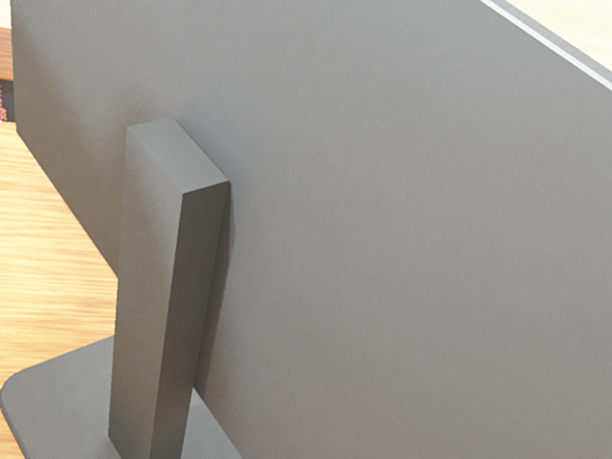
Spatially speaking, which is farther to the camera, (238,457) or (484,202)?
(238,457)

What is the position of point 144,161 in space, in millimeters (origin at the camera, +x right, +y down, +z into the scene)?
(-78, -33, 393)

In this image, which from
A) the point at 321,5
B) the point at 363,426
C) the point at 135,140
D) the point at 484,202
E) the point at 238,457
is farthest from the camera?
the point at 238,457

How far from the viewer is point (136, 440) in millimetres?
525

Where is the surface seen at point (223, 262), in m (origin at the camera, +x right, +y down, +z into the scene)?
(-0.042, 0.017, 0.414)

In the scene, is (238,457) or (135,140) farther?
(238,457)

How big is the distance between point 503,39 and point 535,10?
11.301 ft

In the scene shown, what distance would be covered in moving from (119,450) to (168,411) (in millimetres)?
97

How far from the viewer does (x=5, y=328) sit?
638mm

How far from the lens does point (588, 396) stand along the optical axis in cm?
24.5

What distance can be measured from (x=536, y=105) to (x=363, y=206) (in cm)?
9.3

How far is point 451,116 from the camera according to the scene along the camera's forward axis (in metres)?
0.258

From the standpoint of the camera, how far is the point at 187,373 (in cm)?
47.5

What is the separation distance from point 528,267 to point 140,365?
0.960ft

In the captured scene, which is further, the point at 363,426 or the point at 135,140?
the point at 135,140

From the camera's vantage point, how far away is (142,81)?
0.431 meters

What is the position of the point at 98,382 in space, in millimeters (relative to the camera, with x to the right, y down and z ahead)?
(-156, 115, 605)

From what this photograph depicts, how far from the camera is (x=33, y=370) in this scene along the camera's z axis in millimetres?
602

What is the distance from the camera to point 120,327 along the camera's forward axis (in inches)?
19.21

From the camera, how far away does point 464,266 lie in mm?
273

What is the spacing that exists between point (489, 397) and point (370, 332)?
0.203ft

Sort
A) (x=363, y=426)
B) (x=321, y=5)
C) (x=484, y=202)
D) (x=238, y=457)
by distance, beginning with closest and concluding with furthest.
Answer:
(x=484, y=202) → (x=321, y=5) → (x=363, y=426) → (x=238, y=457)

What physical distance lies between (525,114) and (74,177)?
1.296ft
